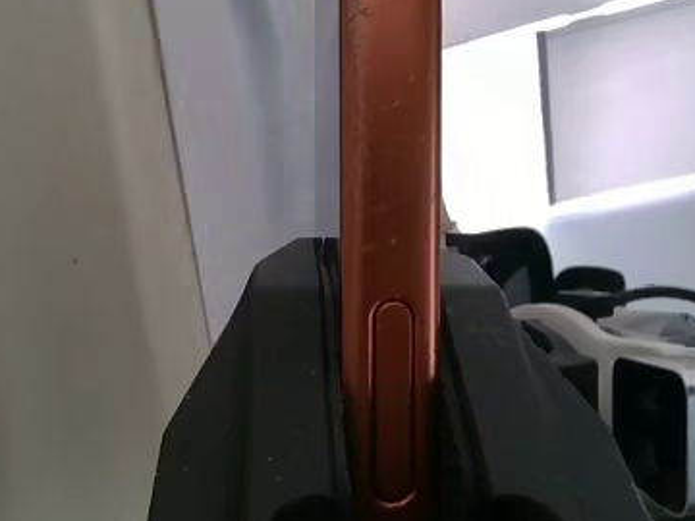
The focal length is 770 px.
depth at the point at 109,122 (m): 0.189
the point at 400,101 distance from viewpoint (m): 0.069
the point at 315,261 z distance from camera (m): 0.085
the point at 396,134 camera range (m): 0.069
